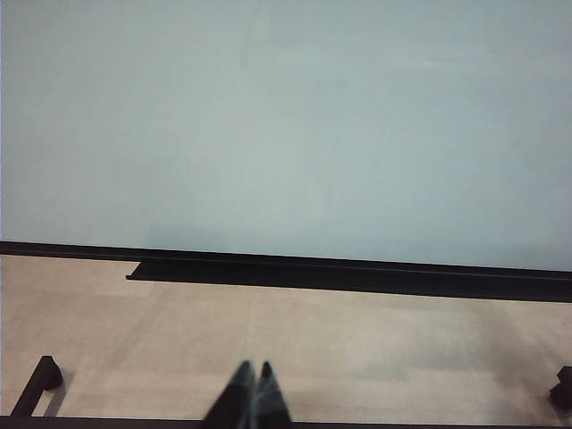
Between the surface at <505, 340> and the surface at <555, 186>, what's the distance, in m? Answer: 0.259 metres.
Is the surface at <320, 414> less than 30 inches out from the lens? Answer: Yep.
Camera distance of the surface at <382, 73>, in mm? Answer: 559 millimetres.
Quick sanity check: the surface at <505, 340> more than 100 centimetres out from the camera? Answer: Nope.
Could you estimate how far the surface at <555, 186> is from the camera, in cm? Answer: 65.2 centimetres.
